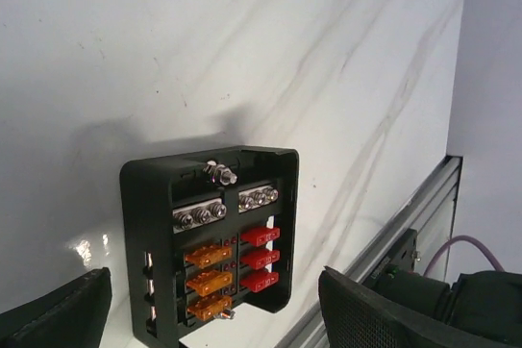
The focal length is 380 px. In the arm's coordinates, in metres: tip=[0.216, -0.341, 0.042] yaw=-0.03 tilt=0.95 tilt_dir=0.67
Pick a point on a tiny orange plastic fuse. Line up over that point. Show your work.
Tiny orange plastic fuse: at (211, 281)
Where the gripper would land: (192, 269)
Gap right in the image ≈ 0.008 m
Gap up in the image ≈ -0.008 m
Image right, in the arm's axes = (cos(yaw), sin(yaw)) = (cos(-0.03), sin(-0.03)) = (1.000, -0.030)
Image up, in the arm's axes = (-sin(yaw), cos(yaw)) = (0.030, 1.000)
Move = gap right × image right + gap up × image up = 0.008 × (1.000, -0.030) + (-0.008) × (0.030, 1.000) = (0.008, -0.008) m
Target = tip + move = (0.216, -0.341) + (0.008, -0.008) = (0.224, -0.349) m
Length of the move = √(0.008² + (-0.008)²) = 0.011 m
Lined up before the move (within 0.02 m)? 0.011 < 0.02, so yes
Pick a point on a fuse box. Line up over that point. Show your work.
Fuse box: at (209, 215)
Where the gripper would land: (192, 269)
Gap right in the image ≈ 0.009 m
Gap up in the image ≈ 0.020 m
Image right, in the arm's axes = (cos(yaw), sin(yaw)) = (cos(-0.03), sin(-0.03)) = (1.000, -0.030)
Image up, in the arm's axes = (-sin(yaw), cos(yaw)) = (0.030, 1.000)
Move = gap right × image right + gap up × image up = 0.009 × (1.000, -0.030) + 0.020 × (0.030, 1.000) = (0.010, 0.020) m
Target = tip + move = (0.216, -0.341) + (0.010, 0.020) = (0.226, -0.321) m
Length of the move = √(0.010² + 0.020²) = 0.022 m
Lined up before the move (within 0.02 m)? 0.022 ≥ 0.02, so no
